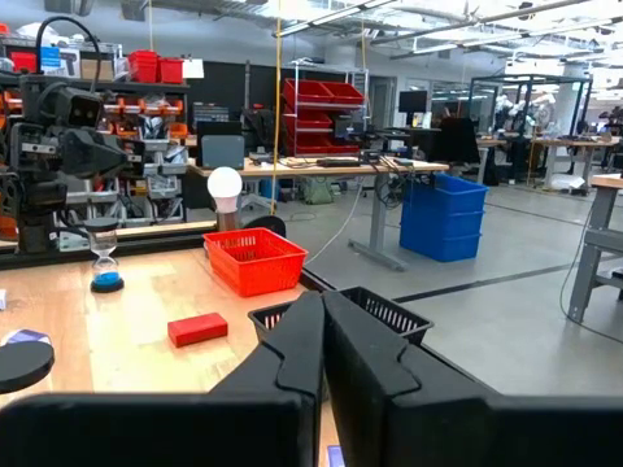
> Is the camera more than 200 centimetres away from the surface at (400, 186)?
Yes.
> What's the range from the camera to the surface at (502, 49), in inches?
215.7 inches.
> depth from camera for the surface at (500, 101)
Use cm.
563.1 centimetres.
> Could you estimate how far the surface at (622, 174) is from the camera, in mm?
2268 millimetres.
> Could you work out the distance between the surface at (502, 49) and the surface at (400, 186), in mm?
3259 millimetres.
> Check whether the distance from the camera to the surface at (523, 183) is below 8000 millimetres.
Yes.
